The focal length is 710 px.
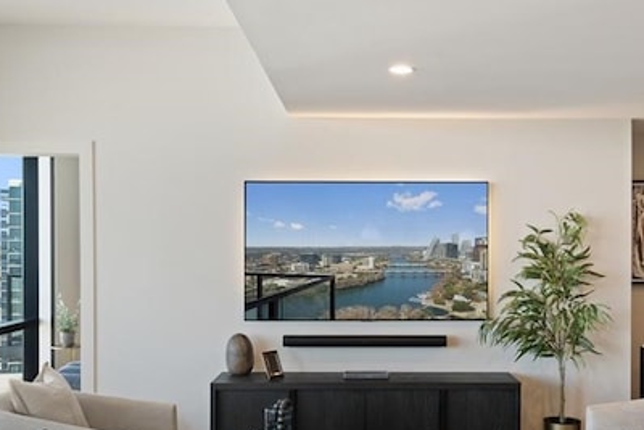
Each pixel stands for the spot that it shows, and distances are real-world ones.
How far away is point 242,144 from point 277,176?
340mm

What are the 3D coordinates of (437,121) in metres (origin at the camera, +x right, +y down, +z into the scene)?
(0.84, -0.68, 5.19)

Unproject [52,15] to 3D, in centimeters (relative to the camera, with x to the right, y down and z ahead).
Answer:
(-181, -134, 497)

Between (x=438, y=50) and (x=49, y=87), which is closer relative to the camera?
(x=438, y=50)

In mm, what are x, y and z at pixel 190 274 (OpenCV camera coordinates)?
(-934, 428, 5159)

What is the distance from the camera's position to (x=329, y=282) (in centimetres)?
516

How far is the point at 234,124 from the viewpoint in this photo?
5.18 m

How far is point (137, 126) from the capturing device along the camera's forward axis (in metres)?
5.20

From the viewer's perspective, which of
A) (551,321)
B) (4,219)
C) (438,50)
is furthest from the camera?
(4,219)

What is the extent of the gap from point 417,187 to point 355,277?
793mm

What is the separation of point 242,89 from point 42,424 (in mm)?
2726

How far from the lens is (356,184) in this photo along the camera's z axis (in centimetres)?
515

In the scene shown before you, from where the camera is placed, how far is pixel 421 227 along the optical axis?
16.8 feet

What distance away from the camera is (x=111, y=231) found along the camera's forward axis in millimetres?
5178

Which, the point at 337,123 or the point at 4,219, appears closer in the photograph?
the point at 337,123

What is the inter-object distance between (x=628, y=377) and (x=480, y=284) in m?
1.28

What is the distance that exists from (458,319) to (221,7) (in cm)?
269

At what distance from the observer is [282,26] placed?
121 inches

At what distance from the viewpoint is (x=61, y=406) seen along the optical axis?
11.7 ft

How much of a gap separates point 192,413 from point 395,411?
57.7 inches

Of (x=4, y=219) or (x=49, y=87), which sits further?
(x=4, y=219)

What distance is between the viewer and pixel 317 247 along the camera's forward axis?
5.15 metres

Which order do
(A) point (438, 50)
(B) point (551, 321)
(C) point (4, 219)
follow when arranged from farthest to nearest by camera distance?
(C) point (4, 219), (B) point (551, 321), (A) point (438, 50)
